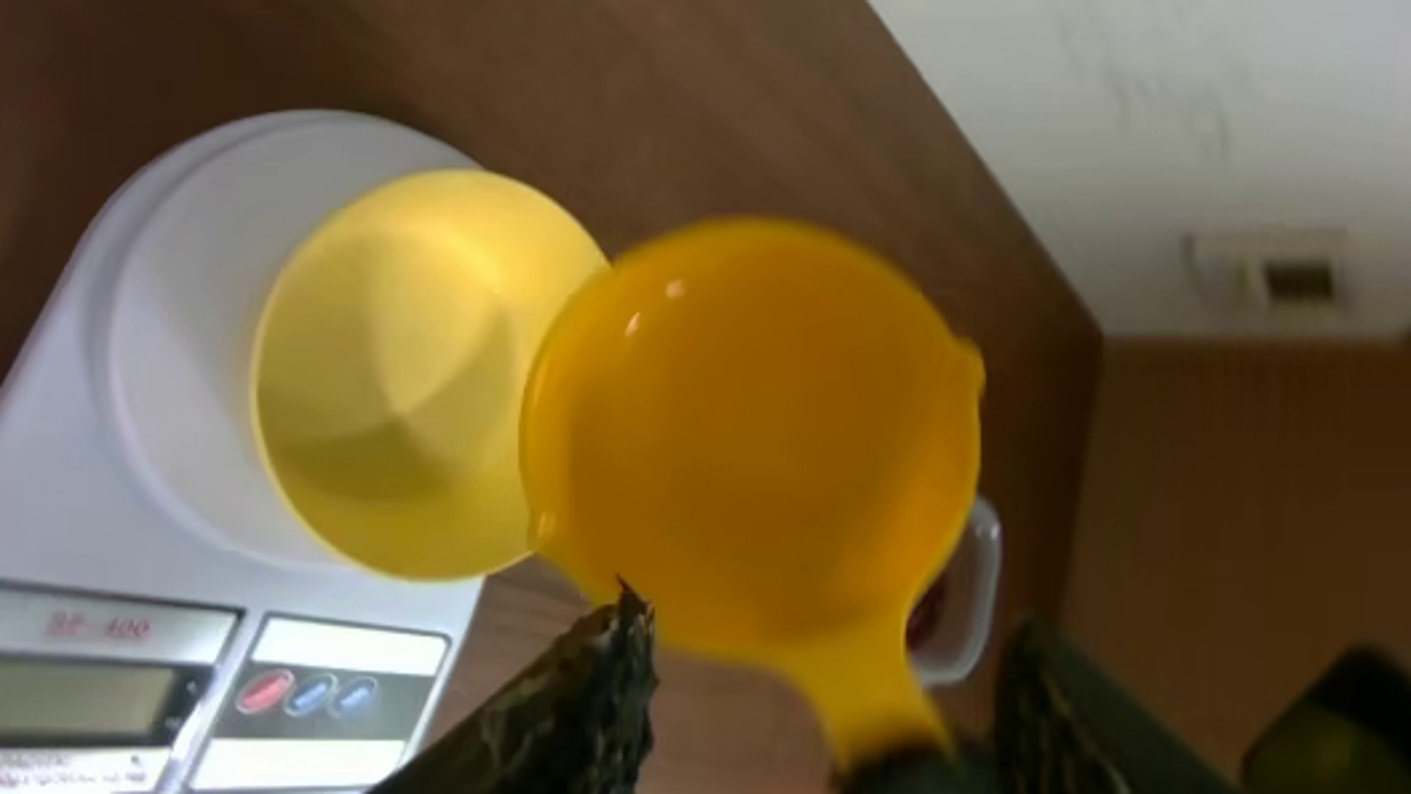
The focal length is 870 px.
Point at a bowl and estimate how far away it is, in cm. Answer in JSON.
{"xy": [383, 375], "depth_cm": 27.5}
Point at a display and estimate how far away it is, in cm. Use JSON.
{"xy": [78, 696], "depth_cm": 23.2}
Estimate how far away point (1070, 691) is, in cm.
7.5
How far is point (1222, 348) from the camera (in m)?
0.920
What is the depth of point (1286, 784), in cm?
18.3
